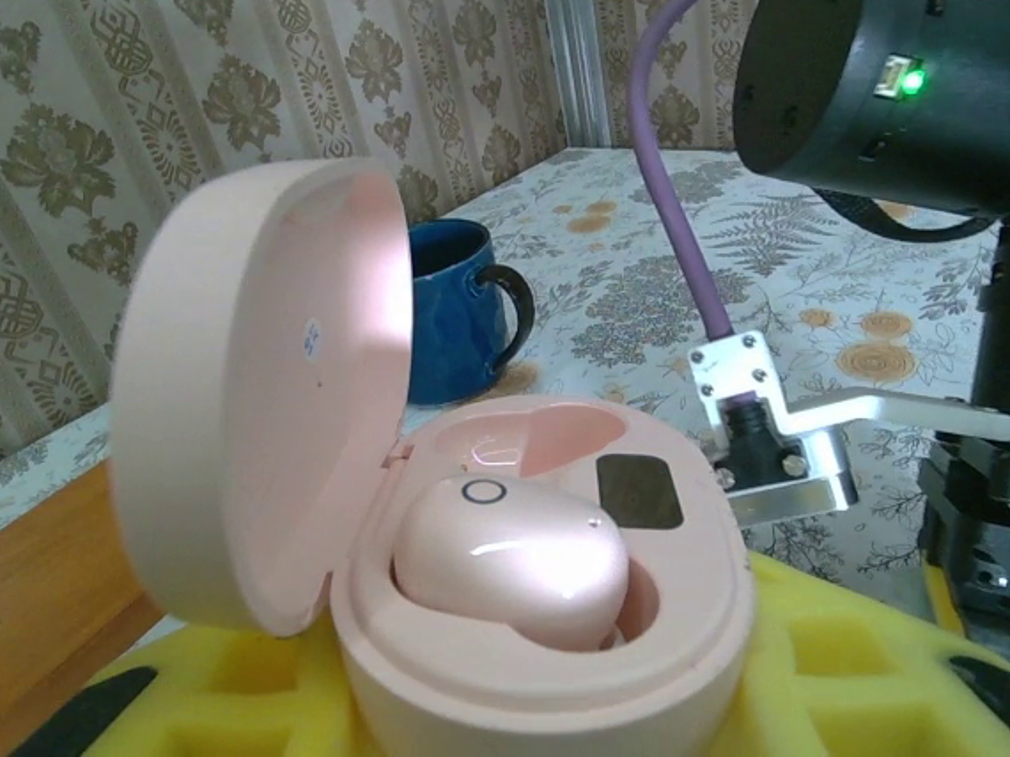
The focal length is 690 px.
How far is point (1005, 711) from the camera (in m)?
0.060
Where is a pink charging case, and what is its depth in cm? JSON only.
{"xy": [266, 472], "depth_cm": 7.5}
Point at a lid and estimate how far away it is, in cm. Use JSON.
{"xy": [231, 353], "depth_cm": 5.8}
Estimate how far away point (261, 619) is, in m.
0.063
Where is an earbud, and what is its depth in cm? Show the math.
Location: (521, 554)
Endpoints: (402, 518), (626, 591)
Size in pixels = √((626 - 402)² + (591 - 518)²) = 236 px
Real size ≈ 2.4 cm
Distance = focal length · real size / size in pixels = 690 · 2.4 / 236 = 7.0 cm
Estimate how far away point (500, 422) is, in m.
0.103
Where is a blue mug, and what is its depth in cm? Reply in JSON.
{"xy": [463, 348], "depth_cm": 39.2}
